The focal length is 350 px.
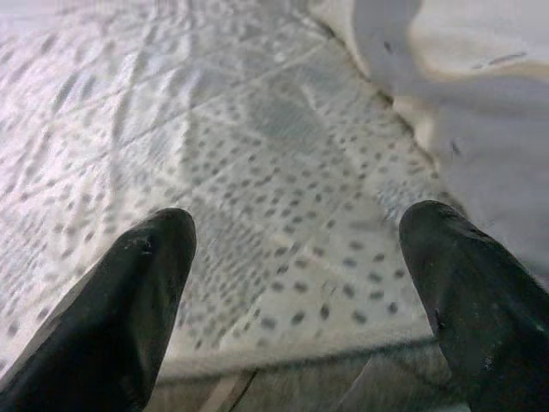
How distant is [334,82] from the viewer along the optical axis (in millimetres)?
445

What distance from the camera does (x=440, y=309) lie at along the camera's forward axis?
8.1 cm

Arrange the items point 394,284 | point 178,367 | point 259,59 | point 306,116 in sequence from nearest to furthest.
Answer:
point 178,367, point 394,284, point 306,116, point 259,59

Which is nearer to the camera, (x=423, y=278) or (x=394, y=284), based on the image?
(x=423, y=278)

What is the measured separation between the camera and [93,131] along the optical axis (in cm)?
35.1

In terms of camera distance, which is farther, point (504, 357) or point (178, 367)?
point (178, 367)

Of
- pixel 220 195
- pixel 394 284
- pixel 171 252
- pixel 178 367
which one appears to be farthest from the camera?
pixel 220 195

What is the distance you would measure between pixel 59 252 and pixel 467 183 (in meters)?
0.285

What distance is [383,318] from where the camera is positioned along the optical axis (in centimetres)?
20.4

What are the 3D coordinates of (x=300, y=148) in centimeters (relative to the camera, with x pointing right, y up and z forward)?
(2.3, 5.4, 33.3)

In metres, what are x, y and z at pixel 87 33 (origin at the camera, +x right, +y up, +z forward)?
(-0.307, 0.281, 0.570)

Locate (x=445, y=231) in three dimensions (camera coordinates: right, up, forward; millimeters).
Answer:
(39, -6, 81)

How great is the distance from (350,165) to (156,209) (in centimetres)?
17.1

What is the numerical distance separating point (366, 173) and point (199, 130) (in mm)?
168

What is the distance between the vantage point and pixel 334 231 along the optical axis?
254 mm

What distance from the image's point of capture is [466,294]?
2.74 inches

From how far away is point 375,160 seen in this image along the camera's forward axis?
0.325m

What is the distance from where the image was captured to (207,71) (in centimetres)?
45.7

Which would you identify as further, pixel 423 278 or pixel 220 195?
pixel 220 195

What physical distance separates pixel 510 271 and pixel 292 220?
0.653 ft

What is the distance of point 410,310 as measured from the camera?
208 millimetres

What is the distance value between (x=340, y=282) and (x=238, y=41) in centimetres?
44.9

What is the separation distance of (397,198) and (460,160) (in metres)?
0.055
